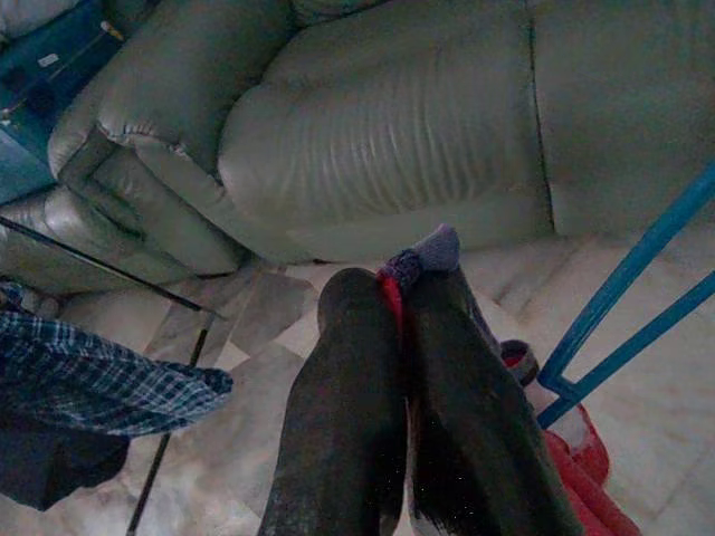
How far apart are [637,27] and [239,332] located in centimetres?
89.8

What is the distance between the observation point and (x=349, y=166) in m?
0.687

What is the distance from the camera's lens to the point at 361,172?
68.3 centimetres

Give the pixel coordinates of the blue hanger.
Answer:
(626, 280)

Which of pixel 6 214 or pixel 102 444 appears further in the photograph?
pixel 6 214

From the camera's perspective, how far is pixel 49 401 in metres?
0.439

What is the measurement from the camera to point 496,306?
84.2 cm

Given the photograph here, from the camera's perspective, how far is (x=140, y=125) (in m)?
0.768

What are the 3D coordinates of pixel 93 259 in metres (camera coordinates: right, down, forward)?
(-0.566, -0.012, 0.948)

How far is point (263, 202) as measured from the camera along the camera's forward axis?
0.788m

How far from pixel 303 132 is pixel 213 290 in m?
0.566

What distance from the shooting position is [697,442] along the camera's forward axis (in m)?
0.620

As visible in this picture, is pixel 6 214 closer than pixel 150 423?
No

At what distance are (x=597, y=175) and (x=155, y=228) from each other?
87.6 centimetres

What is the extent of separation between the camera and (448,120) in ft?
2.008

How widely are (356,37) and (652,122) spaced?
51.8 centimetres

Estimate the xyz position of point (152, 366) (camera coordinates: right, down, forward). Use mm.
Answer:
(-215, 105, 464)
